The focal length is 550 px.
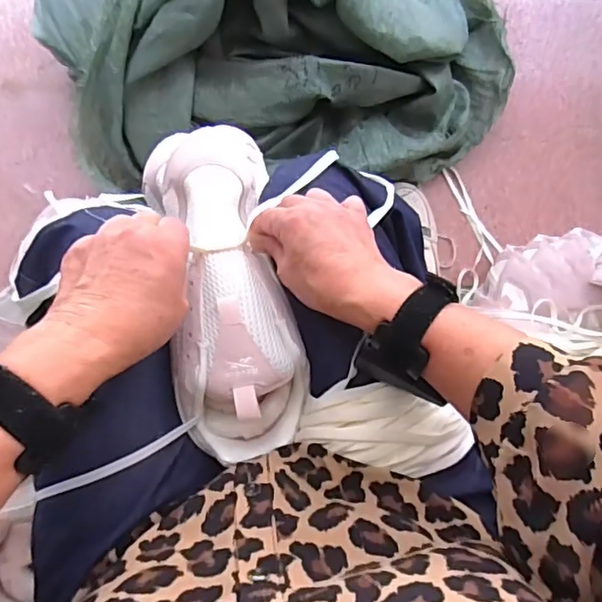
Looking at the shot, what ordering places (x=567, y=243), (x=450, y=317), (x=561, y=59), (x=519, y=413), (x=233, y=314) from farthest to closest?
(x=561, y=59) → (x=567, y=243) → (x=233, y=314) → (x=450, y=317) → (x=519, y=413)

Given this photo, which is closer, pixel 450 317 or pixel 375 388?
pixel 450 317

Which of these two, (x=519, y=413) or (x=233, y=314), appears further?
(x=233, y=314)

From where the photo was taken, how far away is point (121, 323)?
304 mm

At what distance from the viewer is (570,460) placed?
0.252 m

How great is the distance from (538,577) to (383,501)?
4.85 inches

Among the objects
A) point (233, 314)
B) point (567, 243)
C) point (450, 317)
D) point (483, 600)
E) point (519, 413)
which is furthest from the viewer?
point (567, 243)

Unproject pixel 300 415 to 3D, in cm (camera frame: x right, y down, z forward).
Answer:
(0.0, 9.0, 43.6)

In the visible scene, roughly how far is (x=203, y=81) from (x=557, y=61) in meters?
0.618

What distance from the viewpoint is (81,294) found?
31.8cm

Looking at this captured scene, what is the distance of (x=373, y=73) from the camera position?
72.9 cm

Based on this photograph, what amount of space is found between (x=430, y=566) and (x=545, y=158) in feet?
2.656

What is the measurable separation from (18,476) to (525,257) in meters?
0.703

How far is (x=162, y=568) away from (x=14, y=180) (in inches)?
28.68

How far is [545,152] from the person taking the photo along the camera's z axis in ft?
2.942

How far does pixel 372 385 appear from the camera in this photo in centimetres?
39.3

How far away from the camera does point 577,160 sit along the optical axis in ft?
2.942

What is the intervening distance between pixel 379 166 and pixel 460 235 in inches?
7.92

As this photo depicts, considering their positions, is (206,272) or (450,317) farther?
(206,272)

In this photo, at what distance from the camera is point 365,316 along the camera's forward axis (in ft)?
1.076

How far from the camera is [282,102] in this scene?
710mm

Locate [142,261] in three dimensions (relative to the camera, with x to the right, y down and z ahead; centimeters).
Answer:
(-9.1, -2.3, 32.5)

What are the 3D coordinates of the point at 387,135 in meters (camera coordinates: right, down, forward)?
(0.129, -0.247, 0.793)
